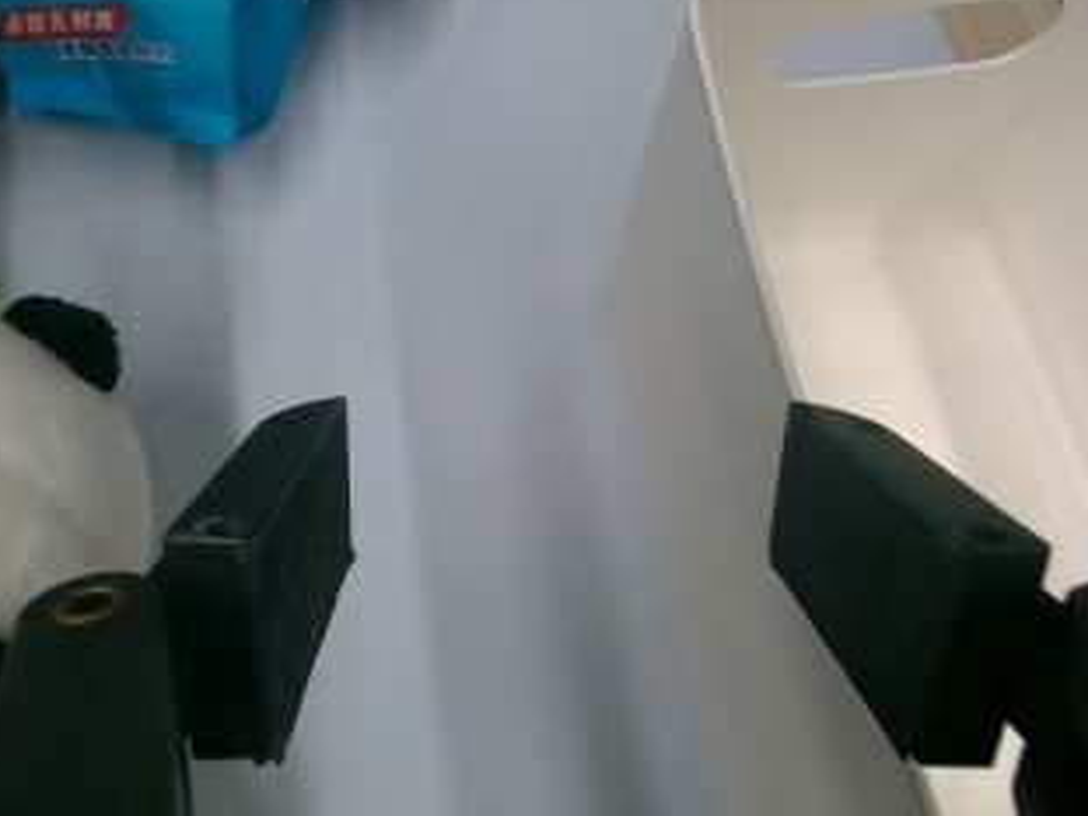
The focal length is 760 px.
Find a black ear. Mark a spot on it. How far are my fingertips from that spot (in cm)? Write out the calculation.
Where the fingertips would meet: pixel (549, 440), depth ≈ 11.2 cm
Black ear: pixel (61, 323), depth ≈ 21.6 cm
Ahead = object depth - fingertip depth = 21.6 - 11.2 = 10.4 cm
Right of the fingertips ≈ -13.1 cm
Down from the fingertips ≈ -2.7 cm
Straight-line distance = √(ahead² + right² + down²) = √(10.4² + (-13.1)² + (-2.7)²) = 16.9 cm
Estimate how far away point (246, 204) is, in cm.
30.8
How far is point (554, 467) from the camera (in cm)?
27.8
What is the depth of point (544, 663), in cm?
25.6
